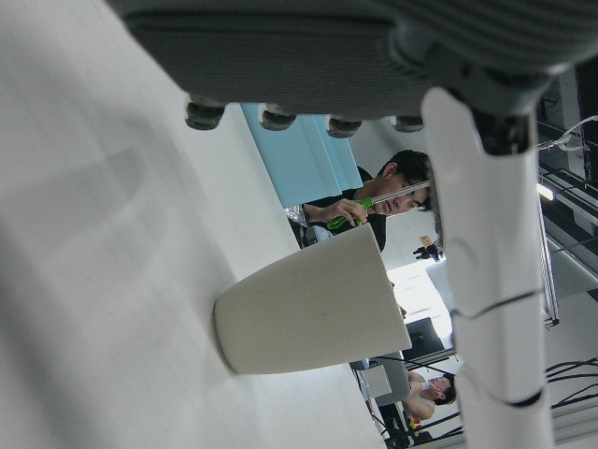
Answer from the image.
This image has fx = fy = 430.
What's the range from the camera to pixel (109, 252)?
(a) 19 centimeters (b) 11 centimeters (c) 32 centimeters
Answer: (a)
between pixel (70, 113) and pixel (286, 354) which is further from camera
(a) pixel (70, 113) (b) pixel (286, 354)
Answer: (b)
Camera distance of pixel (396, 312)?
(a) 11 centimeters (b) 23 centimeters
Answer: (b)
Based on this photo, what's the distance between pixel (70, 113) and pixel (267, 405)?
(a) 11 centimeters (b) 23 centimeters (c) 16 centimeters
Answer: (b)
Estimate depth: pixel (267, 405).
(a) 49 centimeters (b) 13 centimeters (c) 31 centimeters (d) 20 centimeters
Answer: (c)
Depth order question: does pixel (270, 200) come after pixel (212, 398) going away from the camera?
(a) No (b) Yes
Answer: (b)
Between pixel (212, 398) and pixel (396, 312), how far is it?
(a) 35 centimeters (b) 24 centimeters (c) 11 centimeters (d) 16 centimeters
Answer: (c)
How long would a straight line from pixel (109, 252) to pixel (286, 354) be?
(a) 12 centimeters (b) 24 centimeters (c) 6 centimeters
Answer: (a)
